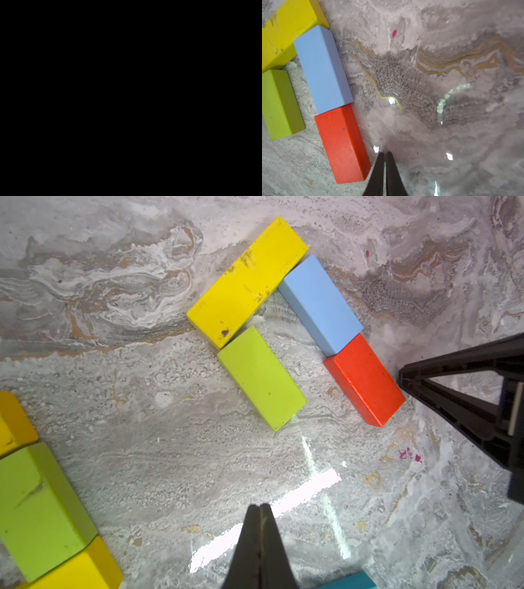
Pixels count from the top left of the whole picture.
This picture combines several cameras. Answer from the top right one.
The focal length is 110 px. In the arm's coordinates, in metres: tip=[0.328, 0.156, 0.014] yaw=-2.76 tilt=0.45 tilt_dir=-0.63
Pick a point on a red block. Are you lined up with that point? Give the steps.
Red block: pixel (342, 142)
Going straight down, the gripper lands at: (385, 156)
Offset right in the image ~ -0.033 m
Offset up in the image ~ 0.014 m
Image right, in the arm's axes = (cos(yaw), sin(yaw)) = (cos(-2.76), sin(-2.76)) = (-0.928, -0.372)
Image up, in the arm's axes = (-sin(yaw), cos(yaw)) = (0.372, -0.928)
Move = offset right * image right + offset up * image up = -0.033 * (-0.928, -0.372) + 0.014 * (0.372, -0.928) = (0.036, -0.001) m
New position = tip + move = (0.328, 0.156) + (0.036, -0.001) = (0.364, 0.155) m
Distance to move = sqrt(0.036**2 + (-0.001)**2) = 0.036 m
Lined up (within 0.02 m)? 0.036 >= 0.02, so no
